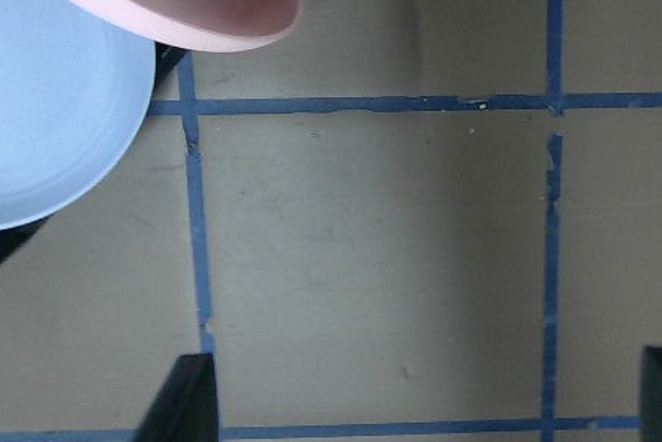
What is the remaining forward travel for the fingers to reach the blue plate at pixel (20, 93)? approximately 26.5 centimetres
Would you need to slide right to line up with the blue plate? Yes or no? no
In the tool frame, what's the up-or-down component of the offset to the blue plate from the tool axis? up by 4.2 centimetres
